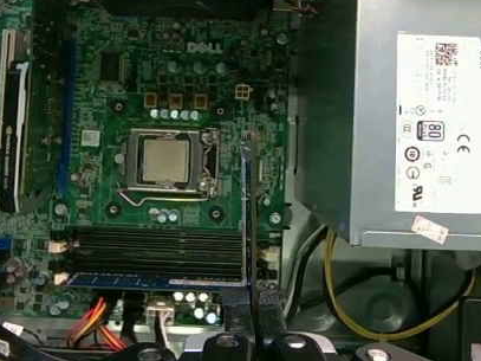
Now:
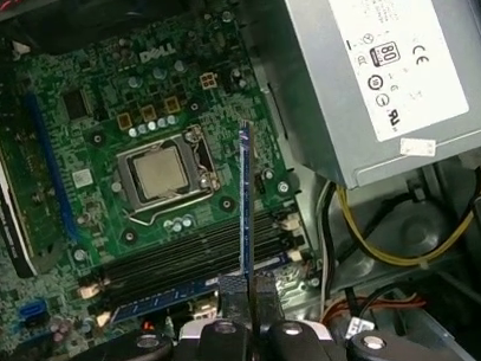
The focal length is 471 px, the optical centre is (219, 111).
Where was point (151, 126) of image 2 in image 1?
[174, 114]
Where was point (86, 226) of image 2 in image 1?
[77, 185]
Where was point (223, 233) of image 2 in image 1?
[203, 240]
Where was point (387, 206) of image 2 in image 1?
[365, 273]
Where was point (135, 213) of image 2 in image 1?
[127, 190]
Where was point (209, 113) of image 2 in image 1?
[232, 122]
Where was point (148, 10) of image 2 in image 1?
[216, 5]
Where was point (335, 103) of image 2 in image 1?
[367, 159]
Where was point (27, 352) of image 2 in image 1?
out of view
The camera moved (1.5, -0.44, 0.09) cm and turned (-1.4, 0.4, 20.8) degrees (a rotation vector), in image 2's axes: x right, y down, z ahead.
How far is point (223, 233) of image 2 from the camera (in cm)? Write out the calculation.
In image 1: (203, 240)
Lens distortion: small
With the camera's turn undone = (203, 240) rotated by (1.4, -0.4, -20.8) degrees = (244, 226)
Disparity in x = 244 − 223 = 21 px
Pixels from centre = 244 − 219 = 25 px
Depth = (focal length × move right − pixels from centre × move ahead) ÷ disparity = (471 × 1.5 − 25 × 0.09) ÷ 21 = (706.5 − 2.25) ÷ 21 = 704.25 ÷ 21 = 33.5 cm
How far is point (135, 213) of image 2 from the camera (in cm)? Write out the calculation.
In image 1: (127, 190)
Lens distortion: small
With the camera's turn undone = (127, 190) rotated by (1.4, -0.4, -20.8) degrees = (156, 207)
Disparity in x = 156 − 135 = 21 px
Pixels from centre = 156 − 219 = -63 px
Depth = (focal length × move right − pixels from centre × move ahead) ÷ disparity = (471 × 1.5 − (-63) × 0.09) ÷ 21 = (706.5 − (-5.67)) ÷ 21 = 712.17 ÷ 21 = 33.9 cm
